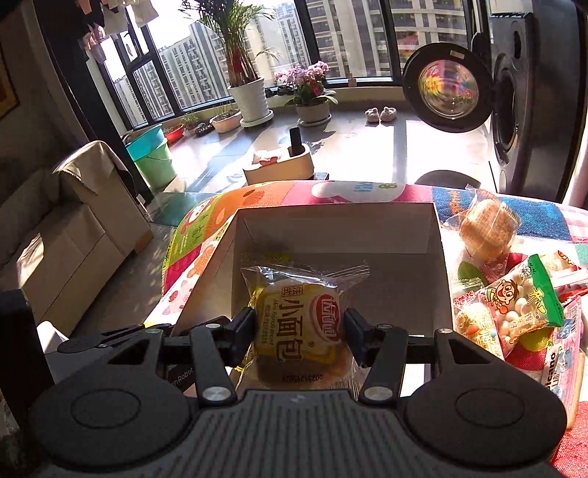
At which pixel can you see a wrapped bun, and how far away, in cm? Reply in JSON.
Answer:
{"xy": [486, 226], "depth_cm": 22.3}

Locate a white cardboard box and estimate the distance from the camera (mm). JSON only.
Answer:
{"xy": [330, 224], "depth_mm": 267}

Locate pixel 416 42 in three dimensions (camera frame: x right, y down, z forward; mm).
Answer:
(928, -1613, 1547)

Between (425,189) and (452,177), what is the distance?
3.640 feet

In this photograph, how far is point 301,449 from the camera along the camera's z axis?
0.040 meters

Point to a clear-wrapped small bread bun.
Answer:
(299, 327)

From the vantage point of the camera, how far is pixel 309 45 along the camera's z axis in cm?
188.1

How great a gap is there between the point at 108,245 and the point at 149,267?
0.832 feet

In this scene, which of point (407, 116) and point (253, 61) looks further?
point (253, 61)

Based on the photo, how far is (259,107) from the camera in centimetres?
212.5

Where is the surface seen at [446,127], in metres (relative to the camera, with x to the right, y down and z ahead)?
(0.778, -0.636, 1.190)

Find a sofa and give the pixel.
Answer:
(55, 228)

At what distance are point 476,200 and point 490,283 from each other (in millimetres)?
88

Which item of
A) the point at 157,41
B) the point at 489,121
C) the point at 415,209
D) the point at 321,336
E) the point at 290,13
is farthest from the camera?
the point at 157,41

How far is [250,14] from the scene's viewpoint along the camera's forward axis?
166.6 cm

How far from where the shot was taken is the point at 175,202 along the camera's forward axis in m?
1.661

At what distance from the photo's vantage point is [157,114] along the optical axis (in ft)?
10.519

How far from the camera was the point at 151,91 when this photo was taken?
2912mm

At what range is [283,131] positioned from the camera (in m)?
2.041

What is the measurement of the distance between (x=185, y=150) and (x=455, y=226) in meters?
2.685

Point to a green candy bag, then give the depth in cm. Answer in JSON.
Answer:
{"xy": [522, 299], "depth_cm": 17.0}

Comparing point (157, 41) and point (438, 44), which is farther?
point (157, 41)
